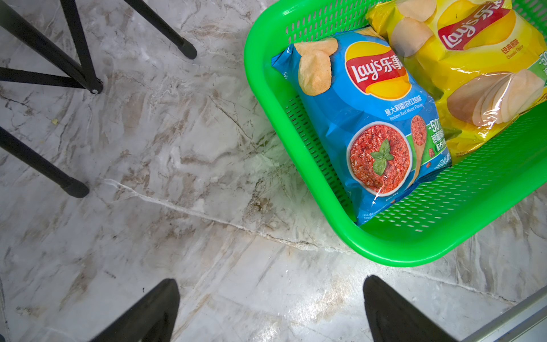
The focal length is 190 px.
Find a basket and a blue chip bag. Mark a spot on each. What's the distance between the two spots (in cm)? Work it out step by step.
Basket: pixel (411, 234), depth ≈ 17.4 cm
Blue chip bag: pixel (373, 114), depth ≈ 19.0 cm
Gap across the image ≈ 11.0 cm
Depth gap = 19.0 − 17.4 = 1.6 cm
Distance = √(gap across the image² + depth gap²) = √(11.0² + 1.6²) = 11.1 cm
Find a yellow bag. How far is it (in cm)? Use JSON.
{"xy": [471, 51], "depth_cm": 19.8}
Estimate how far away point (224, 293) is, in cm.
23.2
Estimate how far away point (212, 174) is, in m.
0.26
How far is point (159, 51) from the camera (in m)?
0.29
